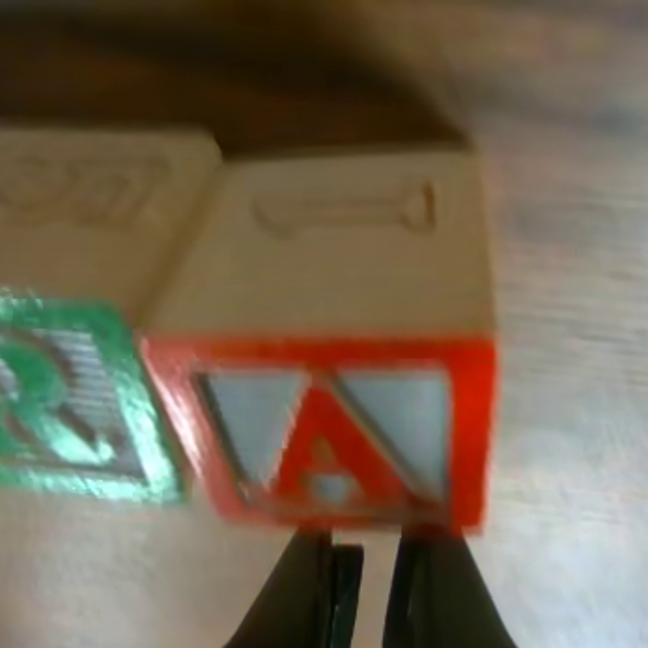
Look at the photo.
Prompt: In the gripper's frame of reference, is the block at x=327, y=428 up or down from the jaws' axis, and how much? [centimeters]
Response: 4.0 up

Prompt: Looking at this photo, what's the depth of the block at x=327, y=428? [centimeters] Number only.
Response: 5.5

